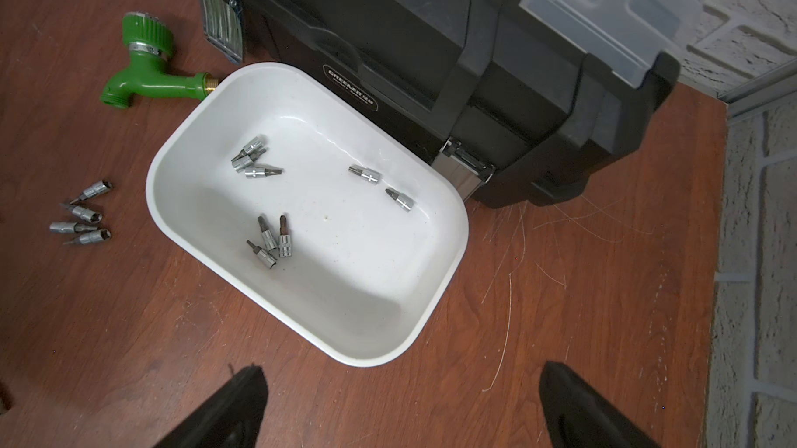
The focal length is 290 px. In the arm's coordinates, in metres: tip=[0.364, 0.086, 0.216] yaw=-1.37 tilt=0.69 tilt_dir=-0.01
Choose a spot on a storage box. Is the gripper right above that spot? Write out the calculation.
Storage box: pixel (363, 285)
Spot straight below the gripper: (373, 316)
Offset right in the image ≈ -0.010 m
Offset up in the image ≈ 0.027 m
Image right, in the arm's axes = (cos(yaw), sin(yaw)) = (cos(-1.37), sin(-1.37)) = (0.199, -0.980)
Image up, in the arm's axes = (-sin(yaw), cos(yaw)) = (0.980, 0.199)
Move = offset right * image right + offset up * image up = -0.010 * (0.199, -0.980) + 0.027 * (0.980, 0.199) = (0.024, 0.015) m
Target = tip + move = (0.364, 0.086) + (0.024, 0.015) = (0.388, 0.101) m
Length of the move = sqrt(0.024^2 + 0.015^2) = 0.028 m
Lined up (within 0.02 m)? 0.028 >= 0.02, so no
